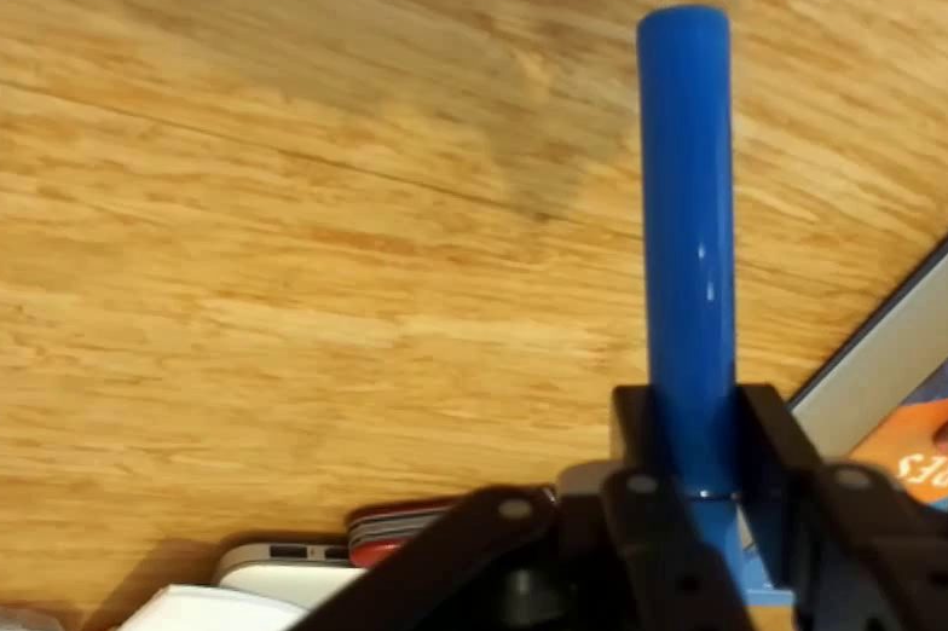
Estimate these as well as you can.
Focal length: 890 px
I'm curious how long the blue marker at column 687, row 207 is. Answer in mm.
87
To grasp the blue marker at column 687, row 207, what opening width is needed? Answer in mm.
16
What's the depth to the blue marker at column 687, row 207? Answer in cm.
15.6
